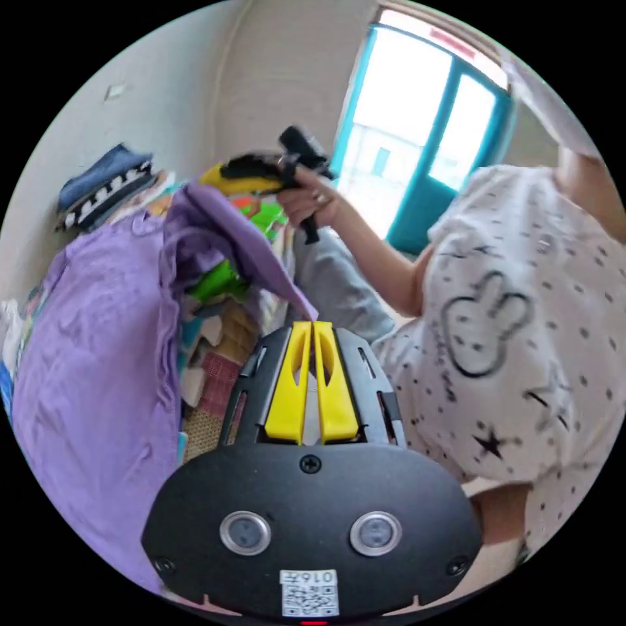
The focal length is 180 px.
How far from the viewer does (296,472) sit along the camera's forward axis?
0.141ft

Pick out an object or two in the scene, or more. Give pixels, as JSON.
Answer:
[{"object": "teal-framed door", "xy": [424, 150]}, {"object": "purple long sleeve", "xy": [98, 352]}, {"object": "white patterned shirt", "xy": [508, 339]}]

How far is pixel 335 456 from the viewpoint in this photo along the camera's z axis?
1.86 inches

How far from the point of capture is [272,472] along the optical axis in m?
0.043

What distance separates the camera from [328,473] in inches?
1.69

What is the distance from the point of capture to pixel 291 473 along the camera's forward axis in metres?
0.043
